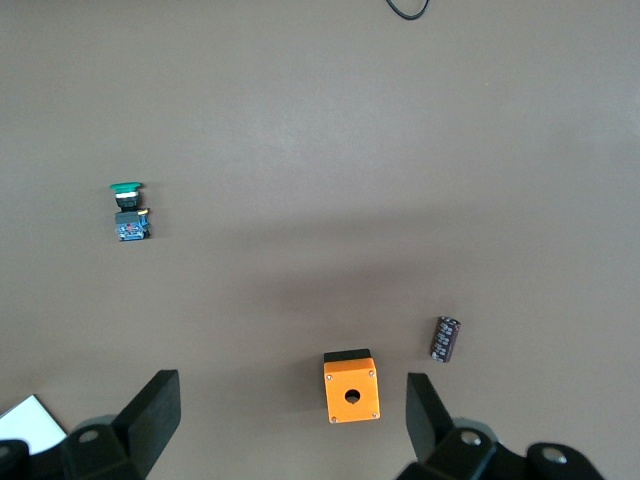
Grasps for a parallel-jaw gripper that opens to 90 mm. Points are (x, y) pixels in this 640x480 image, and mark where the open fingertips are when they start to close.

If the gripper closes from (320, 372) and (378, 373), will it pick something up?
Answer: Yes

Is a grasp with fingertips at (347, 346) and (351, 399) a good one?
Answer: No

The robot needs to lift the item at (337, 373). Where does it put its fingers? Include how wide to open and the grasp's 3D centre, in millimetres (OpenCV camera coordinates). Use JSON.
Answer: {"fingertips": [[320, 387], [380, 381]], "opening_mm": 90, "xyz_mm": [41, 211, 570]}

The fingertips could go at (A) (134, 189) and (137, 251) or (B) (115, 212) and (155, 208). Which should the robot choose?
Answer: B

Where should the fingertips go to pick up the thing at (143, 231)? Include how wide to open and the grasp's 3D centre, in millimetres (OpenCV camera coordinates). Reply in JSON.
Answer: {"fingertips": [[113, 207], [158, 208]], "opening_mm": 64, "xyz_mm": [-263, -47, 543]}

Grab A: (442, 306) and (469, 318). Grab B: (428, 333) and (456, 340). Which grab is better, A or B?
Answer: B

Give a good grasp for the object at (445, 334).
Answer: [[423, 332], [460, 342]]

